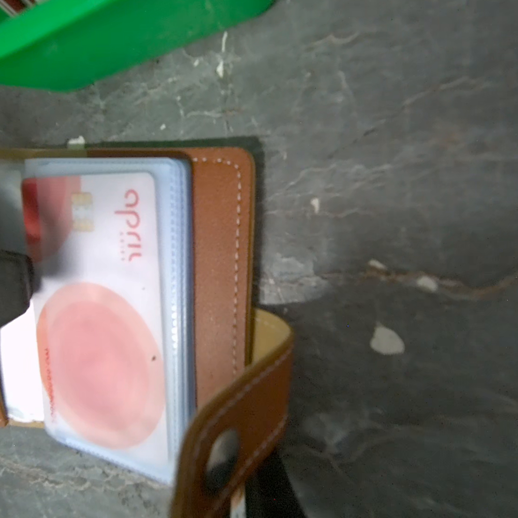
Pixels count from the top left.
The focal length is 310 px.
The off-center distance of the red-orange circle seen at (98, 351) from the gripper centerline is 4.4 centimeters to the left.
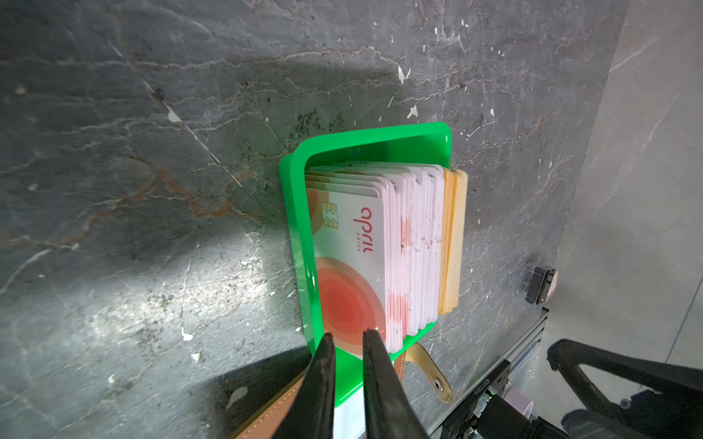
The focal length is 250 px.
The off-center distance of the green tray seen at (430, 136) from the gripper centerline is 4.5 centimeters to the right.
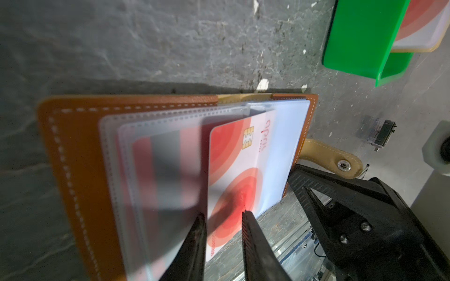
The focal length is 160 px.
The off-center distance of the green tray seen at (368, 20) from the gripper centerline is 9.5 centimeters to the right.
